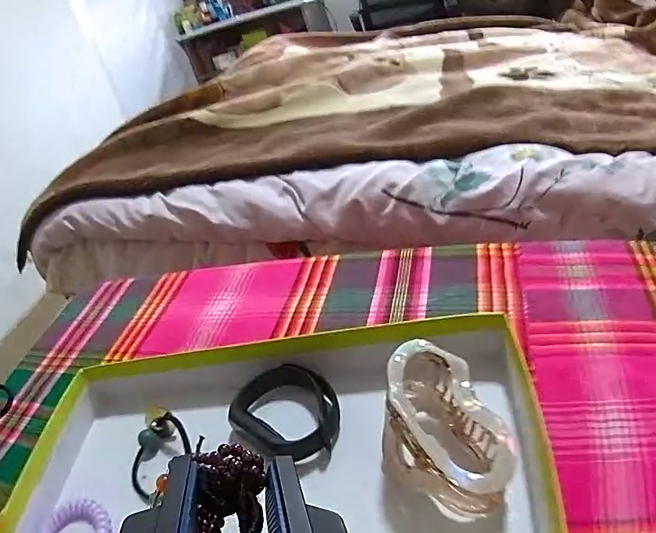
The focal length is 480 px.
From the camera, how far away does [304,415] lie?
0.264 meters

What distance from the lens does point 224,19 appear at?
2405 millimetres

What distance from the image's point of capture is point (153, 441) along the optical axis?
0.851 feet

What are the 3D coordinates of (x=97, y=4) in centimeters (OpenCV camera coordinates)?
(-96.5, -127.5, 181.6)

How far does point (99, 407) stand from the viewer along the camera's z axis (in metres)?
0.301

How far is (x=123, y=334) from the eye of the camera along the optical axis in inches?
15.00

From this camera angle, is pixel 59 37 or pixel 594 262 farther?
pixel 59 37

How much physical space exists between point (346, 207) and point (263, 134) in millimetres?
328

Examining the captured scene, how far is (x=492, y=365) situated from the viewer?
260 mm

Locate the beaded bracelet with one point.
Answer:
(232,500)

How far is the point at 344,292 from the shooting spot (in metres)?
0.360

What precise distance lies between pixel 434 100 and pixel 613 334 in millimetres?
669

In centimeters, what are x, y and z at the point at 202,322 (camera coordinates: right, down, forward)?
(-9.9, 4.3, 37.0)

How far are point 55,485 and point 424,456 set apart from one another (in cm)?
22.3

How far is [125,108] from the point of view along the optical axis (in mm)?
1971

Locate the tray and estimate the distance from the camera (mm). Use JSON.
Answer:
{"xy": [537, 453], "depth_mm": 191}

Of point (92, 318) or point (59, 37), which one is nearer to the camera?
point (92, 318)

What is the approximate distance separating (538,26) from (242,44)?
1567mm

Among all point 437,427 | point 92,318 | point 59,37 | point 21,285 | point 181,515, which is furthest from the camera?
point 59,37
